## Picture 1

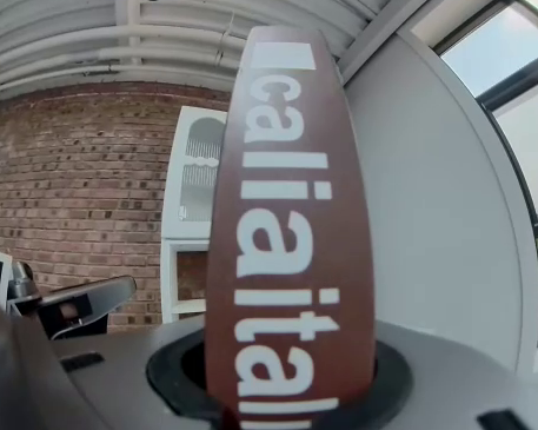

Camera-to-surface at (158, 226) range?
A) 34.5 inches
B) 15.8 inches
A) 34.5 inches
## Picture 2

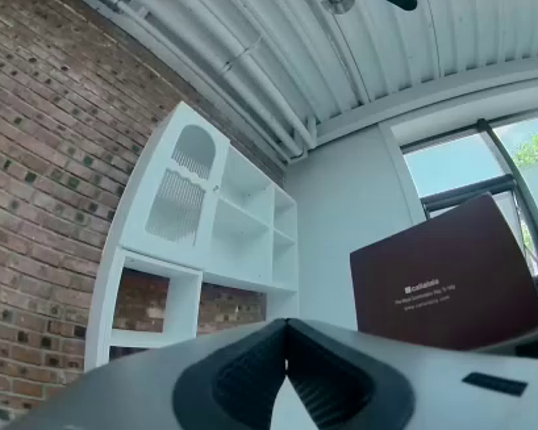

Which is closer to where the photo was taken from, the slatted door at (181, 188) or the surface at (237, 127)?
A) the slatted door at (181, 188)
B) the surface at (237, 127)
A) the slatted door at (181, 188)
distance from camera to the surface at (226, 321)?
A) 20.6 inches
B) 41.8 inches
B) 41.8 inches
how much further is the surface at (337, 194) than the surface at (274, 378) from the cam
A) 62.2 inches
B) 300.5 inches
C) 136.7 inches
A) 62.2 inches
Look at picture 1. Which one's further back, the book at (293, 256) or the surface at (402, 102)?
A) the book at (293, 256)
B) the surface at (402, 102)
B) the surface at (402, 102)
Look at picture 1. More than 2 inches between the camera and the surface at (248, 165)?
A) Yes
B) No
A) Yes
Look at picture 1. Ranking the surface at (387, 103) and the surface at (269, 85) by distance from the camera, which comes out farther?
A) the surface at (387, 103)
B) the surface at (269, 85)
A) the surface at (387, 103)
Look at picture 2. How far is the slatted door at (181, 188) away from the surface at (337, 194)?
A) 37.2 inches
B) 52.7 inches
B) 52.7 inches
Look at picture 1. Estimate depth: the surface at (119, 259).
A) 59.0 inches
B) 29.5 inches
B) 29.5 inches
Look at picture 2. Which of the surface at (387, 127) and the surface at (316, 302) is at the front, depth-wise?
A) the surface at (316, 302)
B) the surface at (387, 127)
A) the surface at (316, 302)
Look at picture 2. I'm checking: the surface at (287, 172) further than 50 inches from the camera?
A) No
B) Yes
B) Yes
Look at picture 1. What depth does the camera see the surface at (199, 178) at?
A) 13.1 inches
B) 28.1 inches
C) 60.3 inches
B) 28.1 inches
